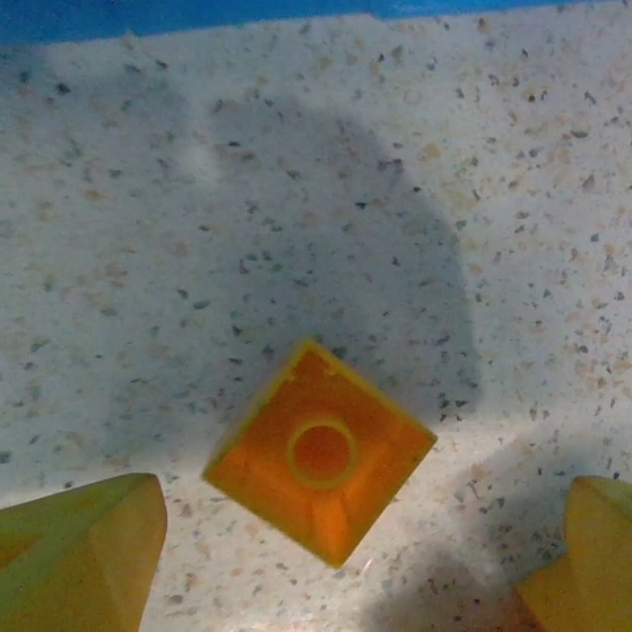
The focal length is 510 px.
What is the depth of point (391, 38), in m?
0.113
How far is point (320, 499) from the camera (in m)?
0.098
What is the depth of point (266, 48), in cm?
11.0
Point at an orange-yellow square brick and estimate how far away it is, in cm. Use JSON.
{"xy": [324, 450], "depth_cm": 9.7}
